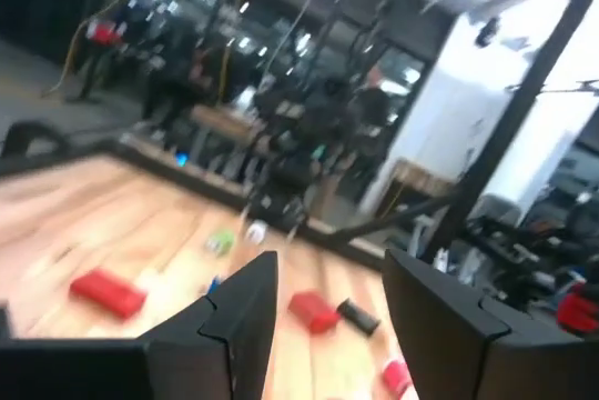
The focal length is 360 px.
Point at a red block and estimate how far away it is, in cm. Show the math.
Location: (97, 287)
Opposite edges: (80, 278), (139, 308)
Size in pixels = sqrt((139 - 80)^2 + (308 - 278)^2) = 66 px
Real size: about 6.9 cm
Distance from the camera = focal length * real size / size in pixels = 360 * 6.9 / 66 = 37.6 cm
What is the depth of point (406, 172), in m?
5.040
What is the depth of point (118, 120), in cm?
411.9
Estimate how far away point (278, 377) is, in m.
0.377
